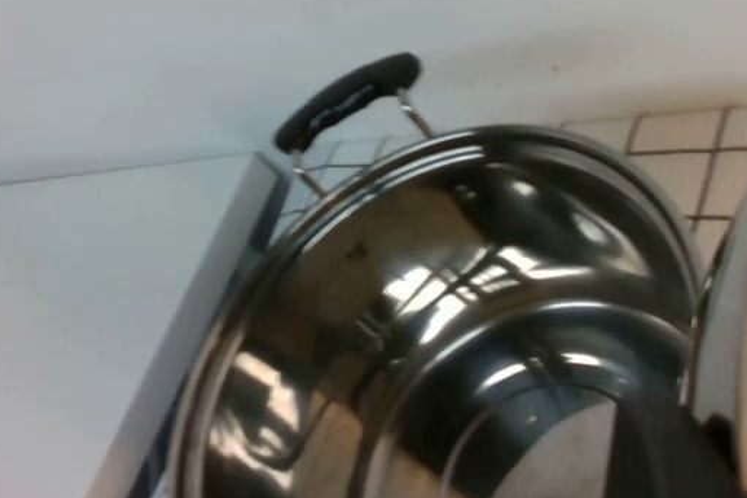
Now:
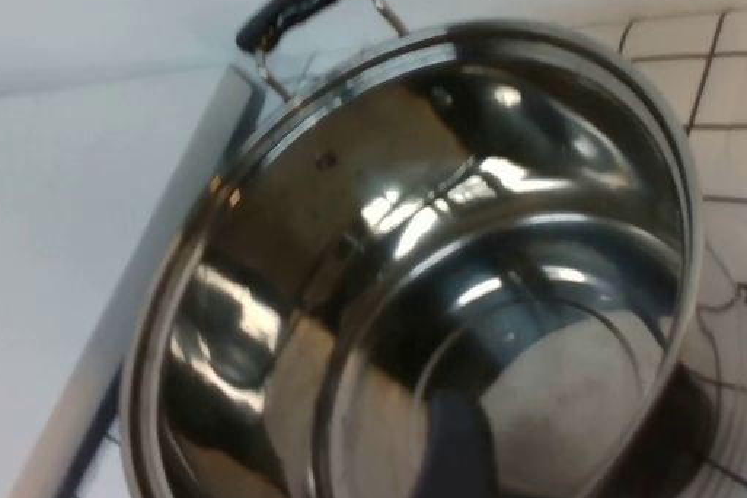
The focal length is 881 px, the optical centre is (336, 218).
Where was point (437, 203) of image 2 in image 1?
[460, 290]
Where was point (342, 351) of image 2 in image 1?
[372, 435]
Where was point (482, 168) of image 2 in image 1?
[502, 256]
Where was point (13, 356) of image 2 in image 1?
[44, 438]
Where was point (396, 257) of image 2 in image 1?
[422, 342]
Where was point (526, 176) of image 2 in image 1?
[544, 265]
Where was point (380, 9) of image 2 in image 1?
[408, 112]
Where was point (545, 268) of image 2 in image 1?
[564, 353]
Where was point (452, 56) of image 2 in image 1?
[474, 155]
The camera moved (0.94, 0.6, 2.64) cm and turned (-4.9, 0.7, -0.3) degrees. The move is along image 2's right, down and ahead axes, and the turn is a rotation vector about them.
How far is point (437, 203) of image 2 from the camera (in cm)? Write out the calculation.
Same point in image 1: (460, 290)
Lens distortion: small
With the camera's turn undone = (460, 290) rotated by (4.9, -0.7, 0.3) degrees = (448, 215)
Disparity in y = 215 - 203 = 12 px
Pixels from centre = 215 - 218 = -3 px
Depth = (focal length * move down - pixels from centre * move ahead) / disparity = (881 * 0.6 - (-3) * 2.64) / 12 = (528.6 - (-7.92)) / 12 = 536.52 / 12 = 44.7 cm
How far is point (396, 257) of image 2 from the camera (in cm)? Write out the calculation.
Same point in image 1: (422, 342)
Lens distortion: small
With the camera's turn undone = (422, 342) rotated by (4.9, -0.7, 0.3) degrees = (410, 266)
Disparity in x = 410 - 396 = 14 px
Pixels from centre = 410 - 336 = 74 px
Depth = (focal length * move right - pixels from centre * move ahead) / disparity = (881 * 0.94 - 74 * 2.64) / 14 = (828.14 - 195.36) / 14 = 632.78 / 14 = 45.2 cm
